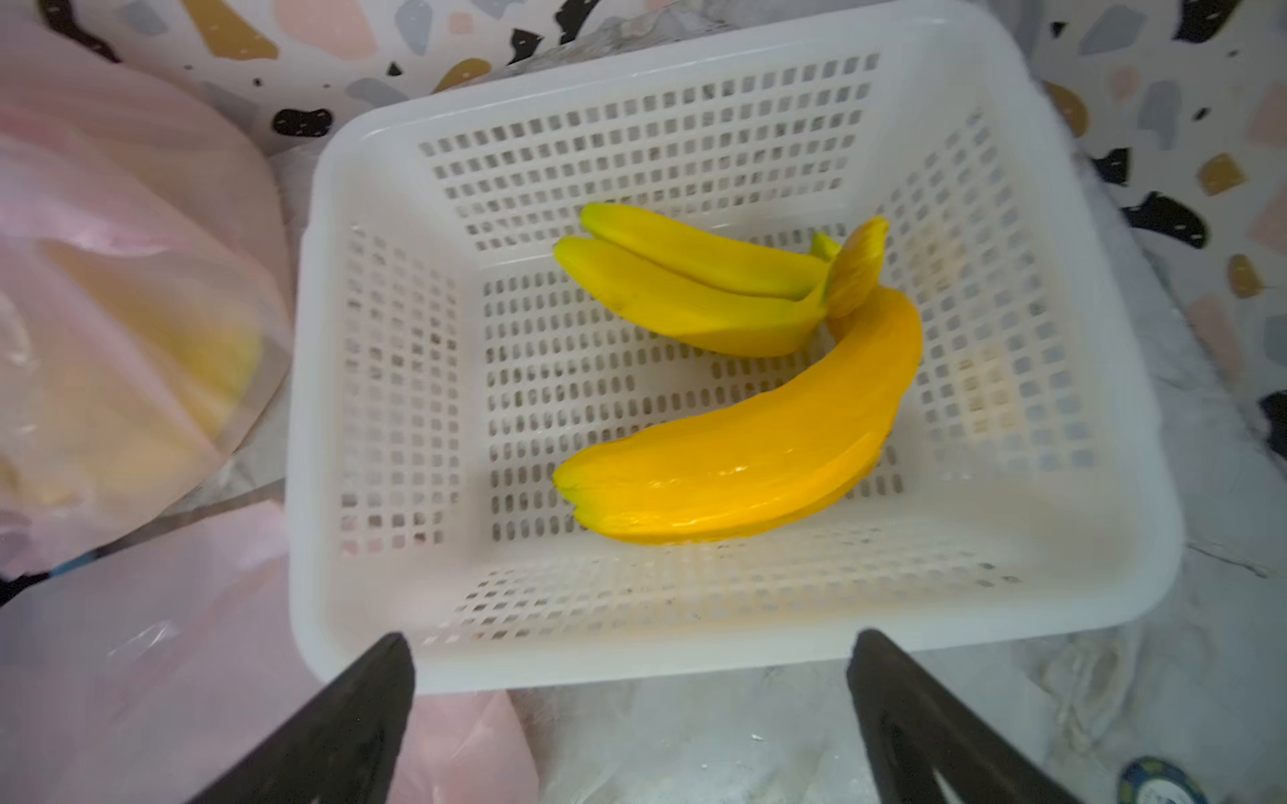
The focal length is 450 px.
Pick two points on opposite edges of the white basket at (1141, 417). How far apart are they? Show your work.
Physical span ≈ 35.6 cm
Opposite edges: (291, 390), (1125, 302)
Span in pixels = √((1125 - 291)² + (390 - 302)²) = 839 px
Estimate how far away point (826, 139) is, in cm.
25.3
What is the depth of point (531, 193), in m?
0.277
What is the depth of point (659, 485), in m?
0.194
